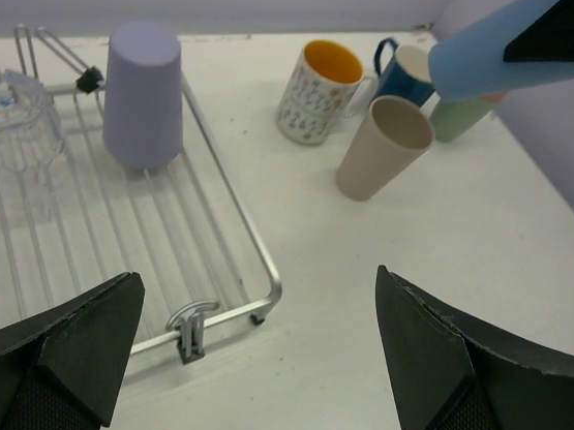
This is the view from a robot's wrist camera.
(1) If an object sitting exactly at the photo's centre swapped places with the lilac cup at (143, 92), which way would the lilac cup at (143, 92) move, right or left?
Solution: right
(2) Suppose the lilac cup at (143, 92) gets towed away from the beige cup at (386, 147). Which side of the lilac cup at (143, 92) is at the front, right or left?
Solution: left
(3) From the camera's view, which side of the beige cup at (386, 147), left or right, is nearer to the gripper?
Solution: left
